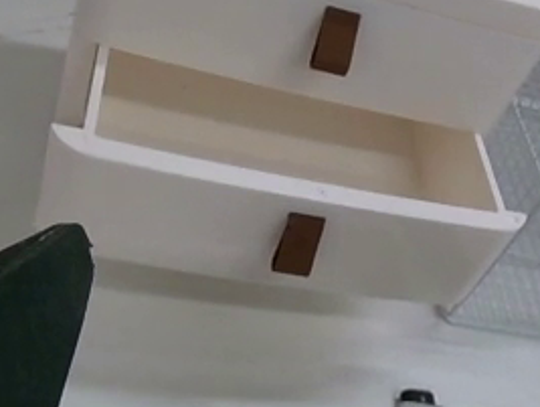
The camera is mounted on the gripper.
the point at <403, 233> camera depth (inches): 17
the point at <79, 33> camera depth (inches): 17
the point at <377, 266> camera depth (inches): 18
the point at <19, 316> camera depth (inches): 5
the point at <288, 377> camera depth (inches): 20
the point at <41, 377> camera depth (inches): 5
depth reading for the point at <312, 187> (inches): 16
